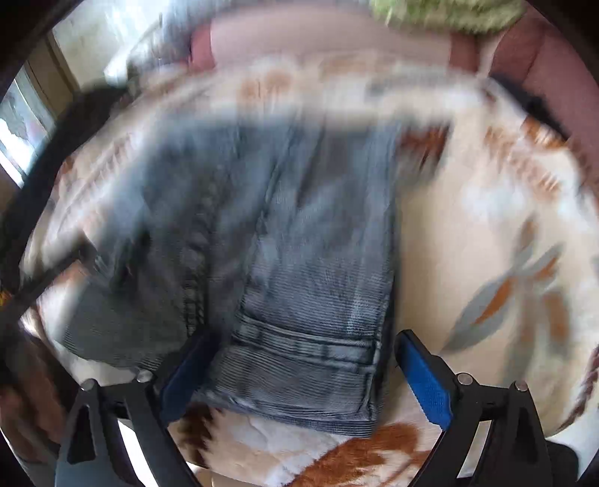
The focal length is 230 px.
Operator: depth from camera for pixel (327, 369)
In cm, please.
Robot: 9.2 cm.
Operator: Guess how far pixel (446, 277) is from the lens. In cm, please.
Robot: 12.8 cm.
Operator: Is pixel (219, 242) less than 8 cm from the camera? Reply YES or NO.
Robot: NO.
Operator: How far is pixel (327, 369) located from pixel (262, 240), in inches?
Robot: 2.7 in.
